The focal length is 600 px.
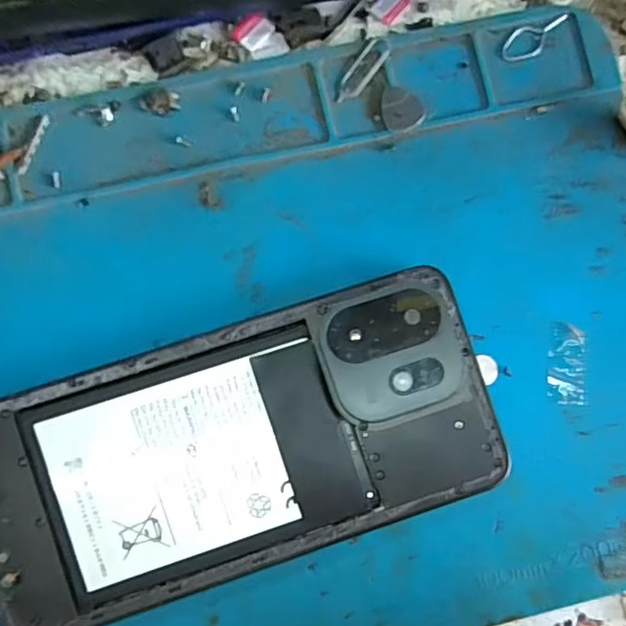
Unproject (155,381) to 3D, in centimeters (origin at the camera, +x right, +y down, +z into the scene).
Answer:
(-4.8, 2.3, 19.4)

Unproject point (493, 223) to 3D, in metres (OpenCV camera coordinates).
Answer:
(0.062, -0.030, 0.204)

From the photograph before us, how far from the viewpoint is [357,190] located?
21.0cm

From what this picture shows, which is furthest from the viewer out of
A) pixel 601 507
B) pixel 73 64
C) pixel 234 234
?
pixel 73 64

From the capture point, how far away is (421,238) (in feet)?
0.669

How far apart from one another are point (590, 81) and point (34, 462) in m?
0.220

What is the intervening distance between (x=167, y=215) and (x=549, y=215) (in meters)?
0.127

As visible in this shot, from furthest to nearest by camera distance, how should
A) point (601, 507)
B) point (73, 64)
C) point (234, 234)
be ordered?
point (73, 64), point (234, 234), point (601, 507)

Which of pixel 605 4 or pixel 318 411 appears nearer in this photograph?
pixel 318 411

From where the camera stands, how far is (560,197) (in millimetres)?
205

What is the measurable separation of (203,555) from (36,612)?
52 mm

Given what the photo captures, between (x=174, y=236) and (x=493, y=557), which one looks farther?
(x=174, y=236)

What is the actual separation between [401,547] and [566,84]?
6.59 inches

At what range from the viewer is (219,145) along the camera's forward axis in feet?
0.718

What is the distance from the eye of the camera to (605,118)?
209 millimetres

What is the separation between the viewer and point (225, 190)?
21.5 centimetres

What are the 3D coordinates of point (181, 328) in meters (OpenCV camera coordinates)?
(-0.042, 0.007, 0.210)

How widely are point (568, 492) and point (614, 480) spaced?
1.6 centimetres

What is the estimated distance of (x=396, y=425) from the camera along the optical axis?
0.183 m

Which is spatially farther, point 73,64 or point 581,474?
point 73,64

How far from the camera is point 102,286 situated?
0.704 feet

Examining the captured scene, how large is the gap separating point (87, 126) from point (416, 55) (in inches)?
4.36

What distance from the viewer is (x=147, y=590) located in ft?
0.586
